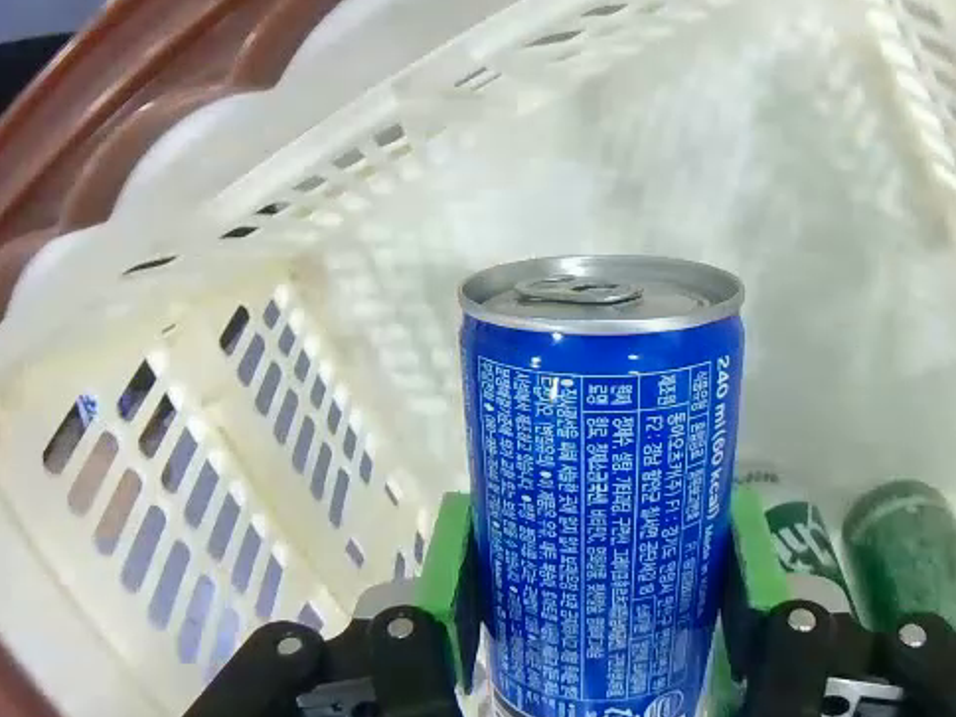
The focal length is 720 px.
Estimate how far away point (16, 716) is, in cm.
9.7
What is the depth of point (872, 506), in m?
0.259
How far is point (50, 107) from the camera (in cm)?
5.9
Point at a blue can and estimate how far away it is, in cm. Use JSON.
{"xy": [603, 512], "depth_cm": 10.9}
